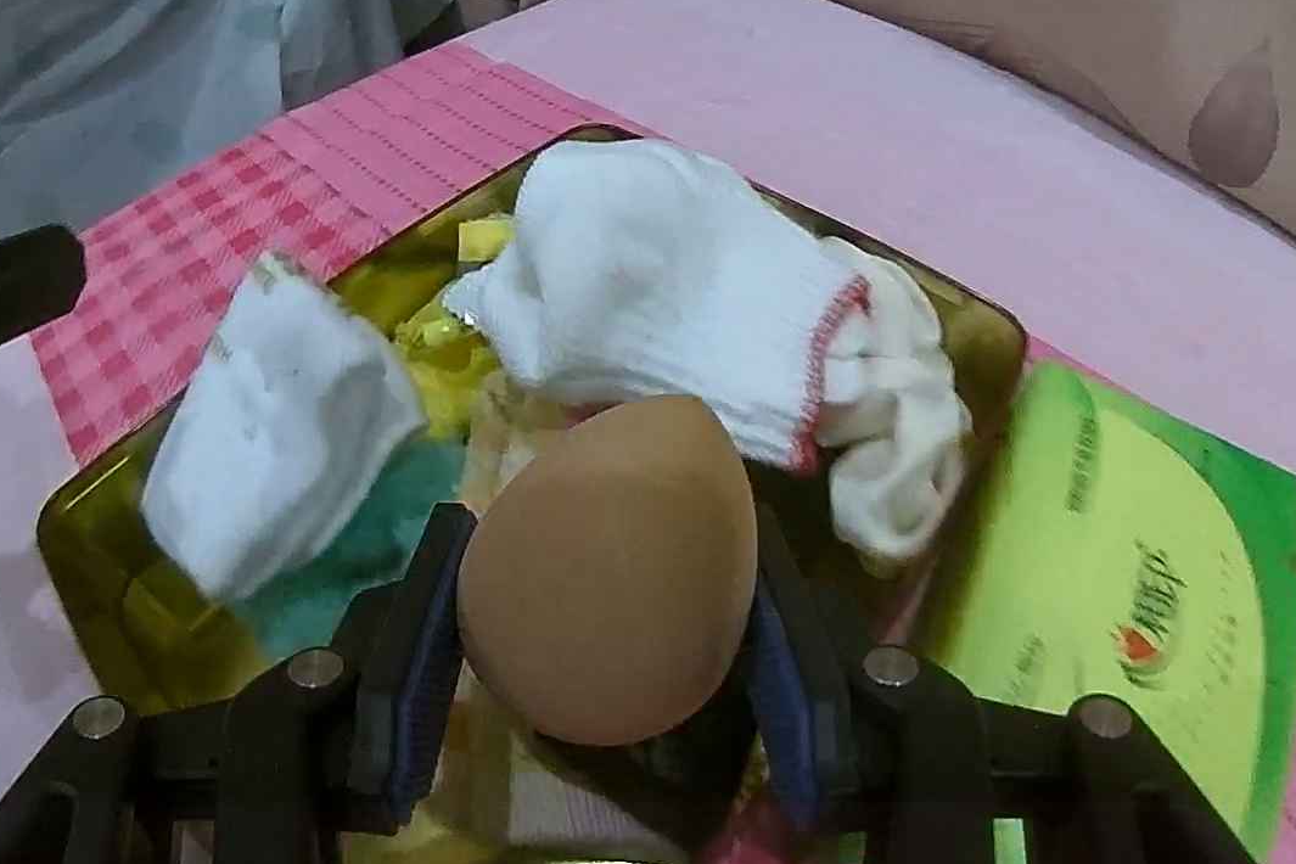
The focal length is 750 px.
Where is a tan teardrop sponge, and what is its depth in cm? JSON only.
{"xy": [606, 573], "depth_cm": 8.7}
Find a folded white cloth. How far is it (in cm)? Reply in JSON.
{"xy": [284, 439], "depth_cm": 16.4}
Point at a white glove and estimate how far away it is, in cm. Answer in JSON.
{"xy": [667, 287], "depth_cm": 15.6}
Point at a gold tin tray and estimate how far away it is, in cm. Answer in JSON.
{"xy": [101, 519], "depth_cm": 17.2}
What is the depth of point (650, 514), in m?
0.088
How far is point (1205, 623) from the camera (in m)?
0.109
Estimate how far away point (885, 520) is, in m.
0.154
